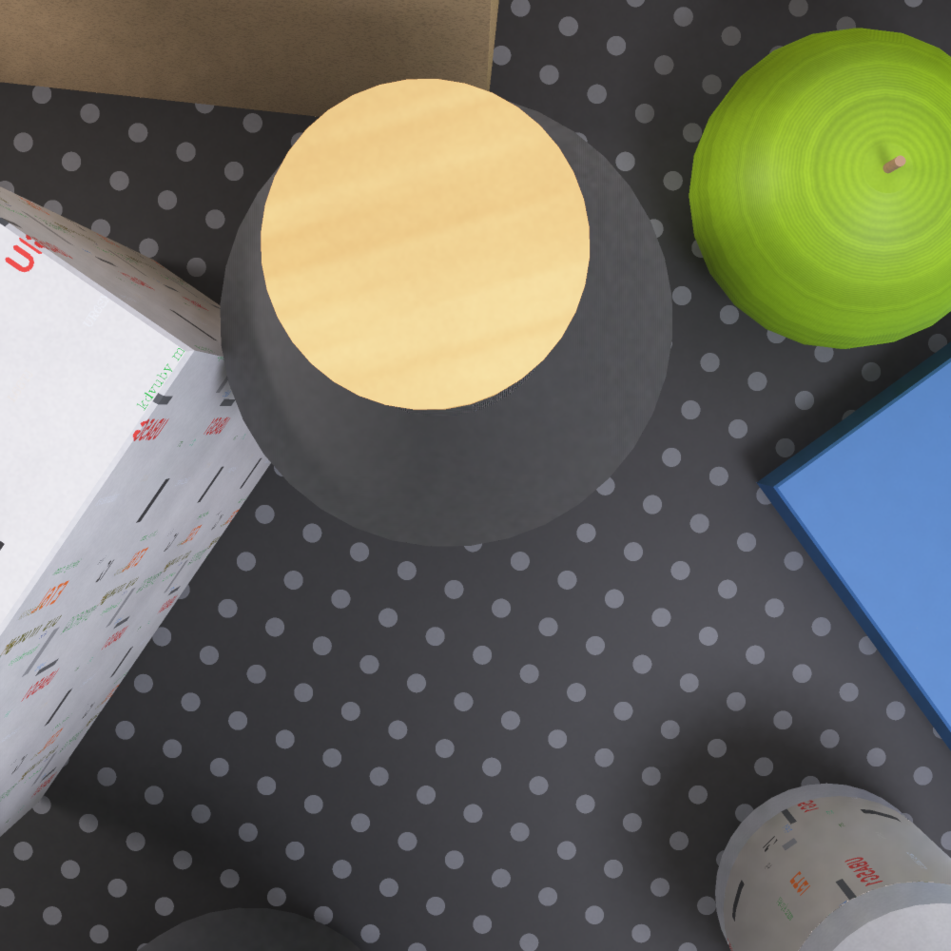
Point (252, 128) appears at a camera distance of 43.4 cm.
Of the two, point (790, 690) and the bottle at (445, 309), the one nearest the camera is the bottle at (445, 309).
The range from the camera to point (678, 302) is 43.7 cm.
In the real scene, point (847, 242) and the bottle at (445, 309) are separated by 24.8 cm, point to point.
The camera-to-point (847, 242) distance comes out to 36.3 cm.
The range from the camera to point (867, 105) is 36.1 cm.
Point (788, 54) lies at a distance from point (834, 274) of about 5.8 cm.
